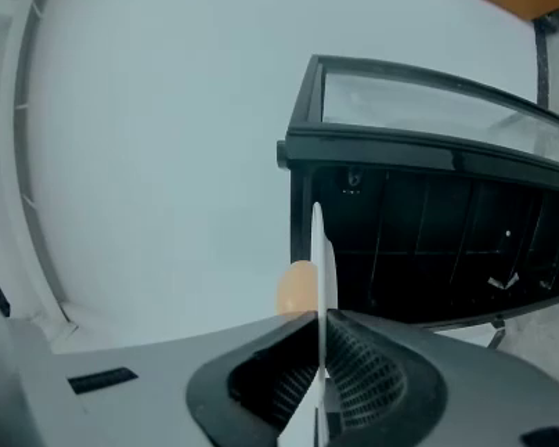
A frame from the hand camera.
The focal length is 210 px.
Prompt: So how far away from us is pixel (213, 231) in this picture? No need to be exact.
Response: About 79 cm

Prompt: So how far away from us is pixel (227, 307) in this picture? No need to be exact.
Response: About 92 cm

Prompt: So how far away from us is pixel (130, 181) in this picture? No need to be exact.
Response: About 77 cm

Prompt: So how far away from us is pixel (169, 270) in this picture? No need to be exact.
Response: About 89 cm

Prompt: So how far away from us is pixel (269, 40) in this picture? No need to be exact.
Response: About 52 cm

Prompt: So how far away from us is pixel (413, 17) in this picture? No need to be exact.
Response: About 41 cm

Prompt: What's the 3D distance pixel (269, 40) to pixel (413, 17)? No need to be exact.
Response: About 50 cm

